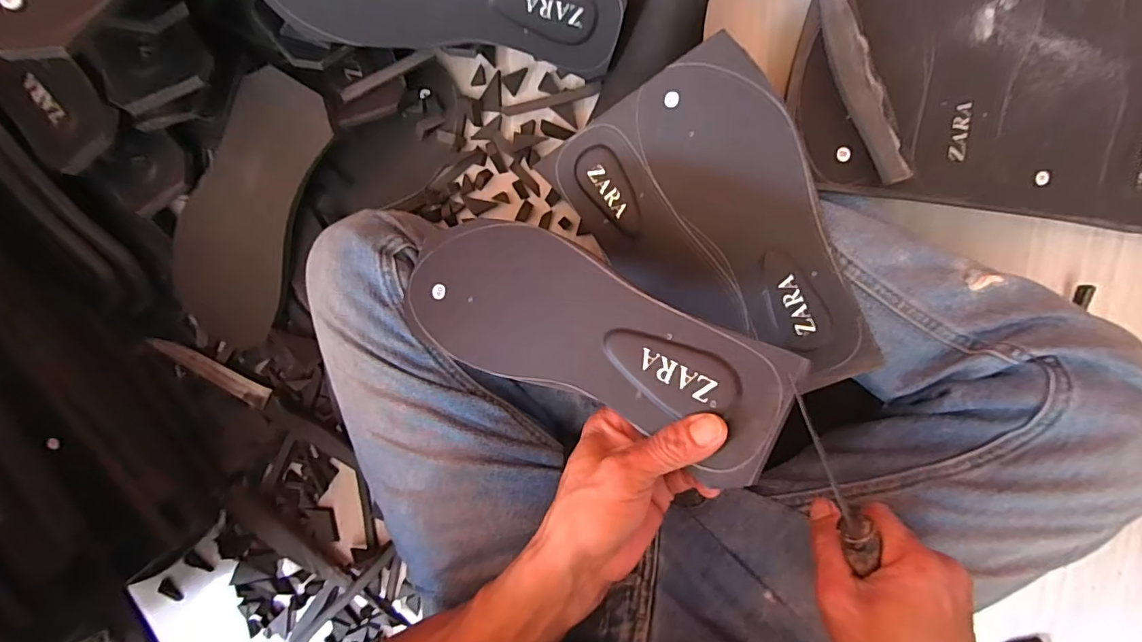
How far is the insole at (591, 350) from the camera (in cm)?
31.0
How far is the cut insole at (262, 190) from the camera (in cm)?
44.5
